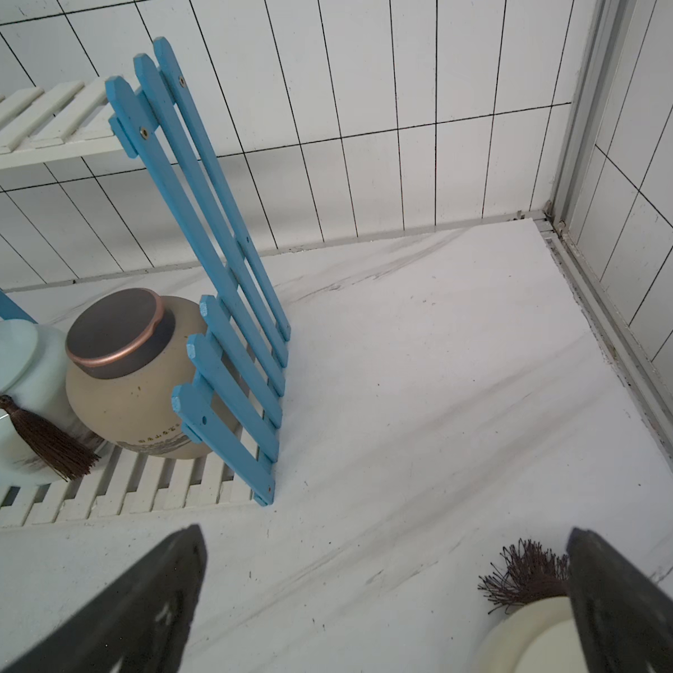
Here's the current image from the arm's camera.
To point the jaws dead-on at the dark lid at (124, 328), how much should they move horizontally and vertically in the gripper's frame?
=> Left by 0.196 m; down by 0.032 m.
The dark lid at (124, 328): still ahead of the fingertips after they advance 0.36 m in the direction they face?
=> No.
